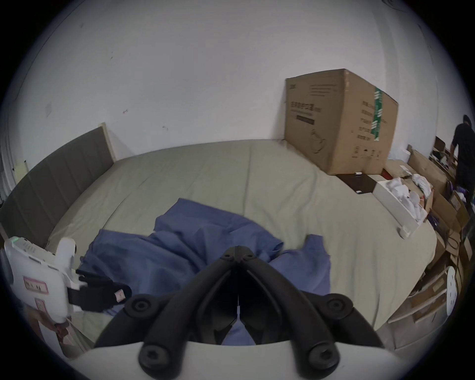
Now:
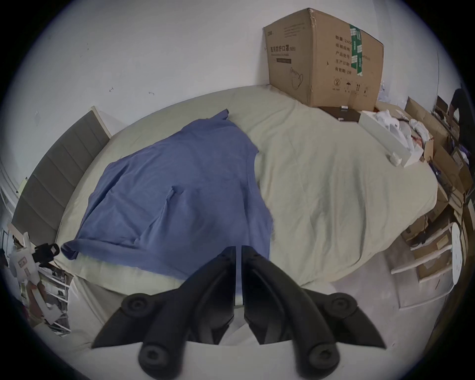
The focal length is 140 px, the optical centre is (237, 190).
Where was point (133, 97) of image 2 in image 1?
[145, 127]
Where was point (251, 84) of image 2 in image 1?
[266, 138]
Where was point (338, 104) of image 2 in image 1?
[353, 170]
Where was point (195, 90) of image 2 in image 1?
[210, 135]
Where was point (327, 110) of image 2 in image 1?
[345, 180]
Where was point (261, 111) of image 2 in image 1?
[285, 180]
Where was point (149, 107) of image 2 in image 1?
[160, 142]
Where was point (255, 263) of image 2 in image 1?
on the gripper
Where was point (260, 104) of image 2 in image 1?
[282, 169]
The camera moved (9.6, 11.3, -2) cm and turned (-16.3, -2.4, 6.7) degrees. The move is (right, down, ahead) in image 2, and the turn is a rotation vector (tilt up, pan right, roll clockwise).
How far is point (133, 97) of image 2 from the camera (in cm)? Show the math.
In image 1: (145, 127)
Lens distortion: too large to triangulate
Estimated depth ≈ 76.6 cm
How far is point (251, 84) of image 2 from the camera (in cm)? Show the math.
In image 1: (266, 138)
Lens distortion: too large to triangulate
Estimated depth ≈ 90.3 cm
